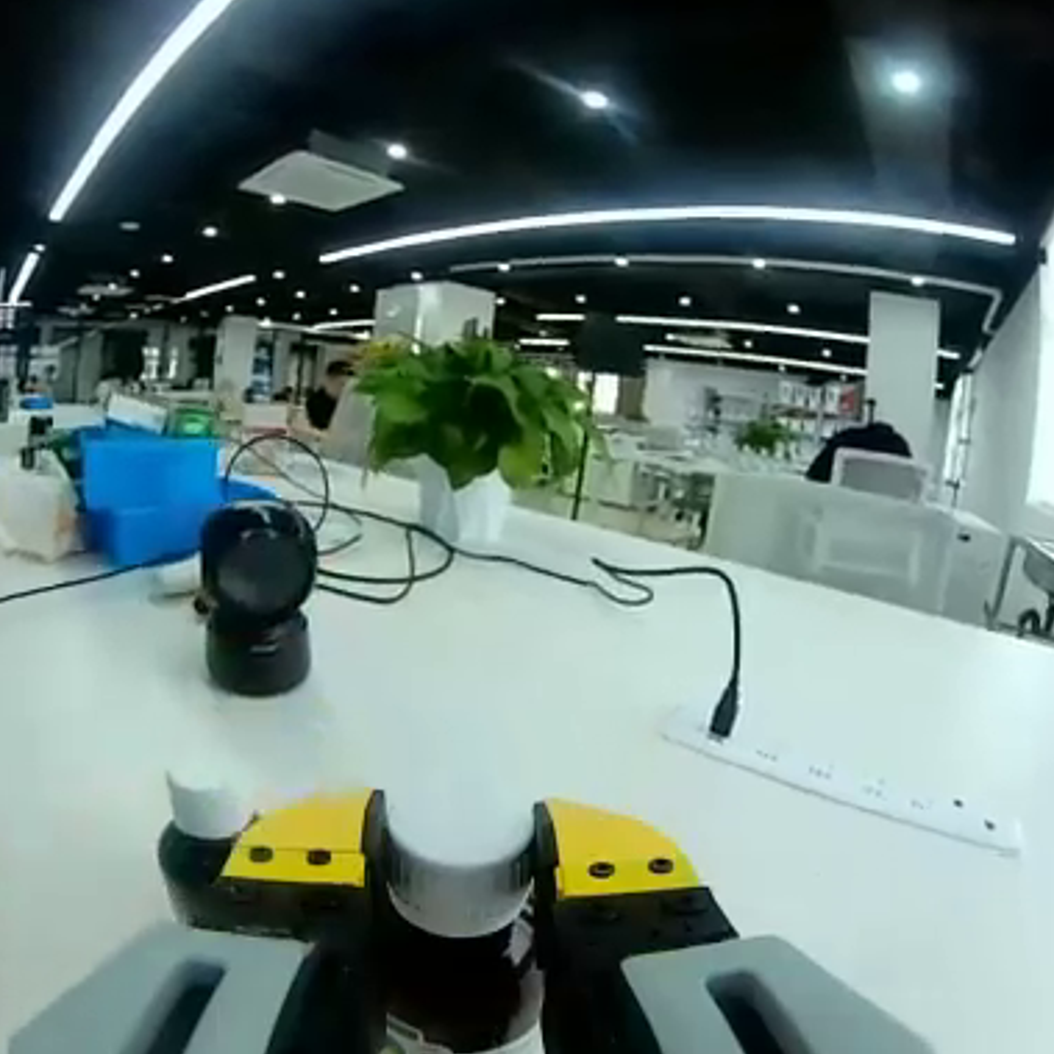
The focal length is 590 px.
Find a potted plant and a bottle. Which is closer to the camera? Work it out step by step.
Potted plant: at (493, 426), depth ≈ 78.7 cm
Bottle: at (463, 985), depth ≈ 8.7 cm
Depths: 8.7 < 78.7
Closer to the camera: bottle
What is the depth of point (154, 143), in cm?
323.7
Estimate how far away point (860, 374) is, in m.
4.57
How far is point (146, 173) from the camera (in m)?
3.69
